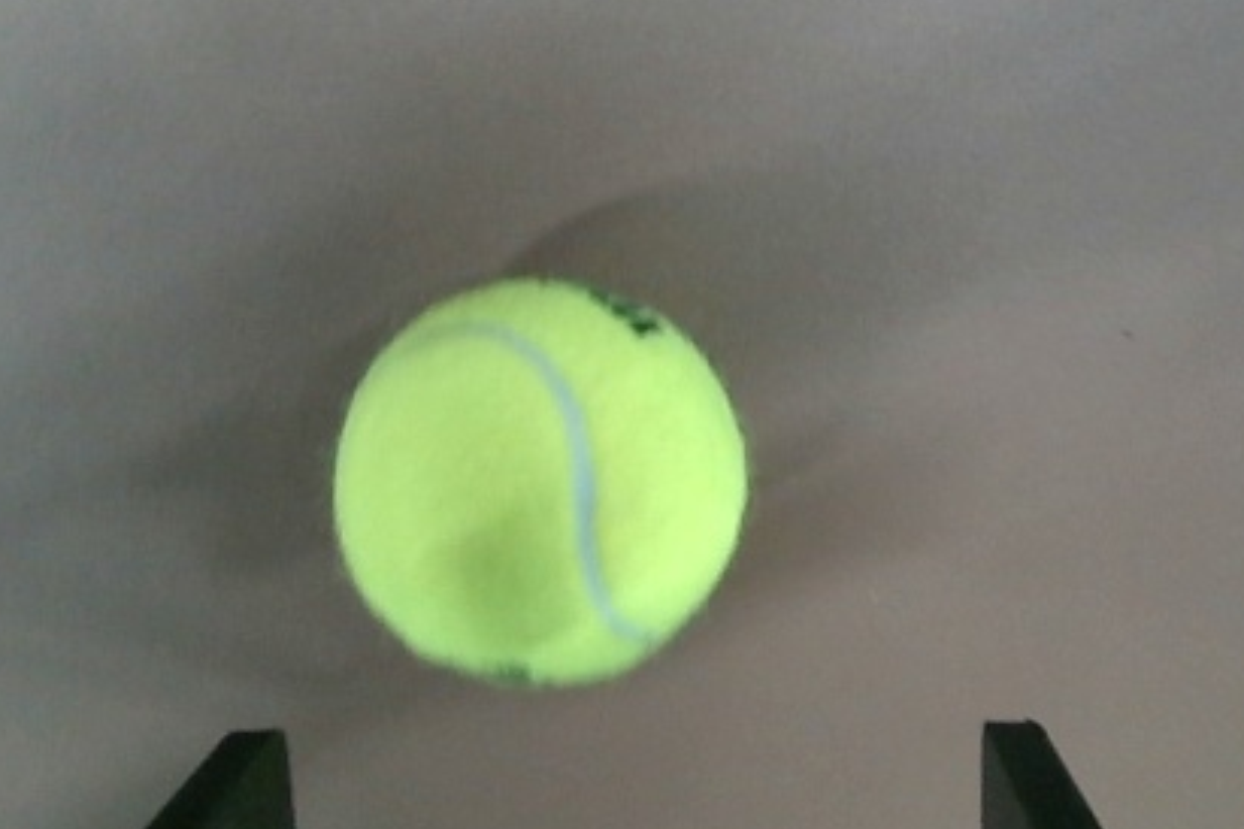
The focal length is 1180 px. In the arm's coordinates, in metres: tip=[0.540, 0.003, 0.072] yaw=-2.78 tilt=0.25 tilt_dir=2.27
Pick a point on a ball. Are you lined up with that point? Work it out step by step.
Ball: pixel (540, 476)
Spot straight below the gripper: (632, 628)
Gap right in the image: about -0.013 m
Gap up in the image: about 0.028 m
Image right, in the arm's axes = (cos(yaw), sin(yaw)) = (cos(-2.78), sin(-2.78)) = (-0.935, -0.354)
Image up, in the arm's axes = (-sin(yaw), cos(yaw)) = (0.354, -0.935)
Move = gap right * image right + gap up * image up = -0.013 * (-0.935, -0.354) + 0.028 * (0.354, -0.935) = (0.022, -0.022) m
Goal = tip + move = (0.540, 0.003) + (0.022, -0.022) = (0.562, -0.019) m
Length of the move = sqrt(0.022^2 + (-0.022)^2) = 0.031 m
Lined up (within 0.02 m)? 0.031 >= 0.02, so no
